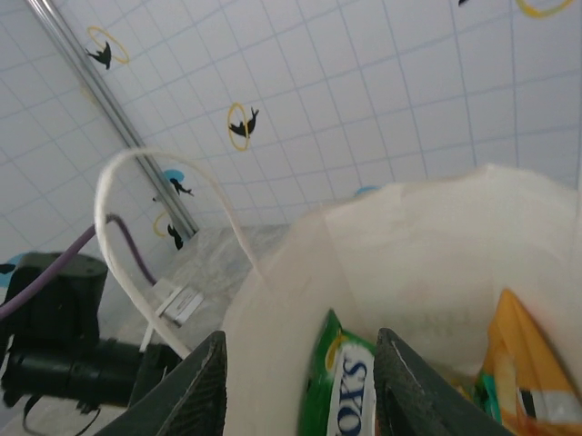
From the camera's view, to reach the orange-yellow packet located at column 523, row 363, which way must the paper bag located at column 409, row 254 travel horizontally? right
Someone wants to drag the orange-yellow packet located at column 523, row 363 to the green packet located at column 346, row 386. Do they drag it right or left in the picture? left
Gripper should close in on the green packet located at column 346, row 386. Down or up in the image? down
